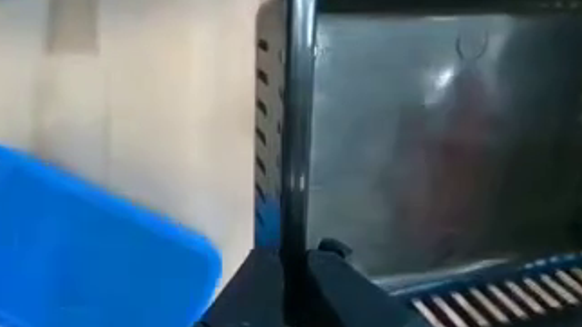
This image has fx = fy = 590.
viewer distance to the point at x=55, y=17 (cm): 29
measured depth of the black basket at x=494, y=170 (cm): 18
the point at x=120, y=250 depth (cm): 29
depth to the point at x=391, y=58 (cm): 16
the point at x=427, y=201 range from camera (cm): 18
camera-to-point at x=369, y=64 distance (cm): 16
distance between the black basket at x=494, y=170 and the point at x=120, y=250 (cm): 19
